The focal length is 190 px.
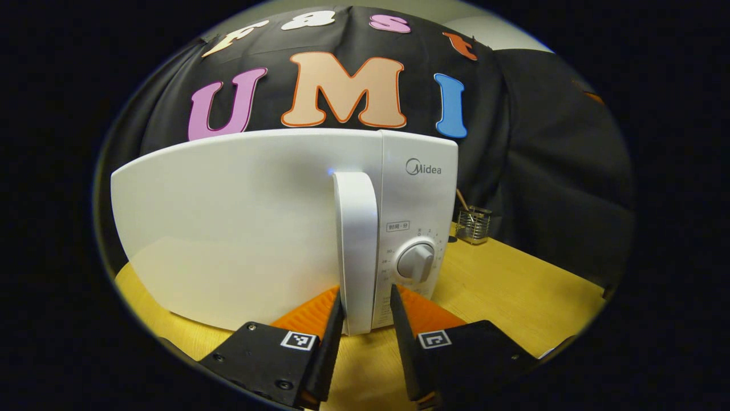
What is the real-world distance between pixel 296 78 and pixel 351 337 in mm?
623

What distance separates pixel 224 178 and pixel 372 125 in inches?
16.69

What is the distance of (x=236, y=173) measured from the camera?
0.091 m

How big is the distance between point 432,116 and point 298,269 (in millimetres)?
571

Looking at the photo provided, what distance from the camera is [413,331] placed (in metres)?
0.072

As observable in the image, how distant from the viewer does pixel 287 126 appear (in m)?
0.380

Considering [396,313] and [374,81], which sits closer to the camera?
[396,313]

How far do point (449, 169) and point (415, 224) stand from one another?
57 millimetres

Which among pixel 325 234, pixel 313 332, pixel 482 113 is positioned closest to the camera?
pixel 313 332

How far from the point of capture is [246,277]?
109 millimetres

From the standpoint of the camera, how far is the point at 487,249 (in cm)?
39.9

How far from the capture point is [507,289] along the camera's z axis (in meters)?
0.226

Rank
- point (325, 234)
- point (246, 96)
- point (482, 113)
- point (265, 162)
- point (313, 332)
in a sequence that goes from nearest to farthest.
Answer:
point (313, 332) → point (265, 162) → point (325, 234) → point (246, 96) → point (482, 113)

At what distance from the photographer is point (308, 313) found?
0.308ft

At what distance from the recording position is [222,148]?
0.084 meters

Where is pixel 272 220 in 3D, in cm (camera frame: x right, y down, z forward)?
(-5.9, 0.8, 10.6)

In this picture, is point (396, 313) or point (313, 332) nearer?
point (313, 332)

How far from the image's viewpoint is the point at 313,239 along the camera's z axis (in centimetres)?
11.6

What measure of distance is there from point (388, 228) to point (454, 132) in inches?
22.07

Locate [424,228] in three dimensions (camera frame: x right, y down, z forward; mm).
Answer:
(47, 17, 136)

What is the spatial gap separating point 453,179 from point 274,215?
0.136 metres

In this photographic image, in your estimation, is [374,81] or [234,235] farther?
[374,81]

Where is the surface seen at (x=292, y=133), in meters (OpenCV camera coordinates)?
(-0.043, -0.052, 0.096)
